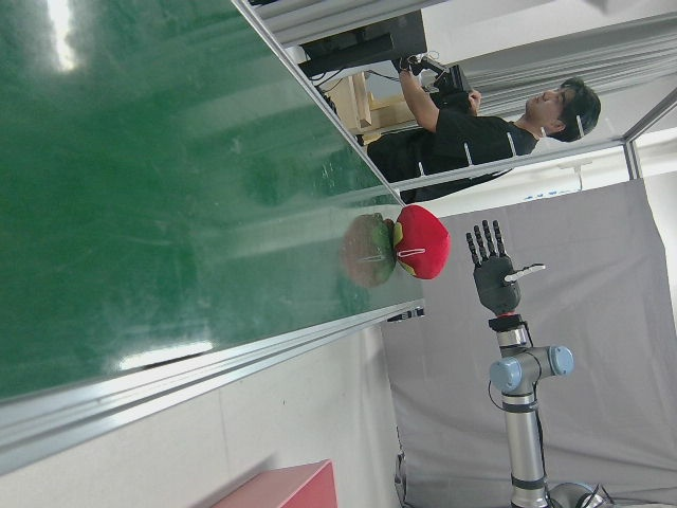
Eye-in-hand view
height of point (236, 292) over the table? Around 0.0 centimetres.
